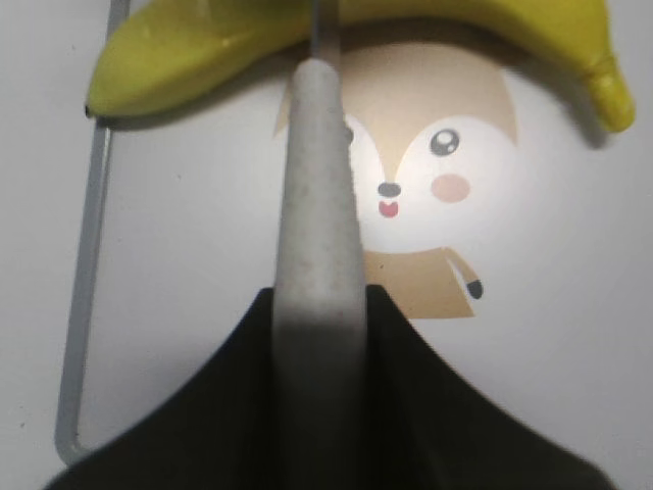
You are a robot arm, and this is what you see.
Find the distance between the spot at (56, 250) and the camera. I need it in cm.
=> Approximately 19.4 centimetres
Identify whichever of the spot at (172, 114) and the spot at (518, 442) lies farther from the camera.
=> The spot at (172, 114)
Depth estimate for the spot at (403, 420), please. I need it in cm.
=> Approximately 7.0 centimetres
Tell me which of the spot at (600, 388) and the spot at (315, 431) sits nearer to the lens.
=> The spot at (315, 431)
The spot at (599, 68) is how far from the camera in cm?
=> Approximately 15.6 centimetres
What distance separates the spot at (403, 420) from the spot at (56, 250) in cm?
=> Approximately 16.9 centimetres
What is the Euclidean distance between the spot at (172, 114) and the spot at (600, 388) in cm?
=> Approximately 17.6 centimetres
